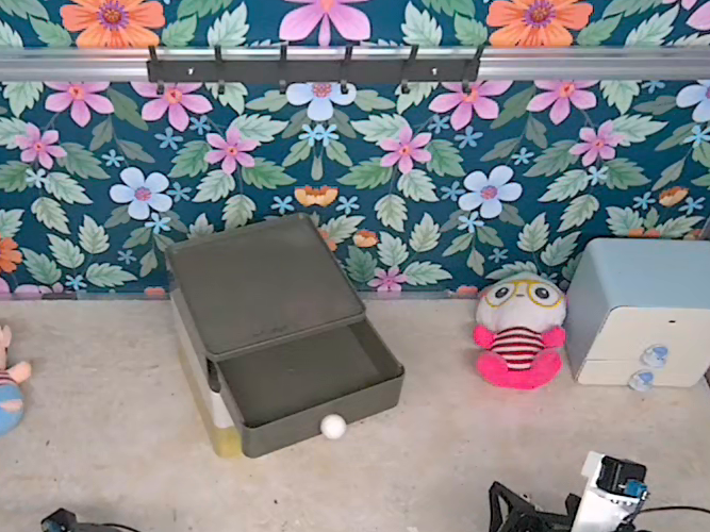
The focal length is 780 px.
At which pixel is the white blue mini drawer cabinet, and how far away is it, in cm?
(640, 314), 100.8 cm
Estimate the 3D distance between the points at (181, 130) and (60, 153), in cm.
17.5
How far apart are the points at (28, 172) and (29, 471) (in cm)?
41.5
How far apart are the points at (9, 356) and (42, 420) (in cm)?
10.2
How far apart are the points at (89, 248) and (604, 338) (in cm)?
75.0
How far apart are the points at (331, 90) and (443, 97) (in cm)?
14.6
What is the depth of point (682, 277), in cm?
103.7
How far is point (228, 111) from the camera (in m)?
1.023
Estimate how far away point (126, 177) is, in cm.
109.7
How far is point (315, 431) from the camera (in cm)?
86.6
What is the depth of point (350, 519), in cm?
99.1
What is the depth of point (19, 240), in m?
1.181
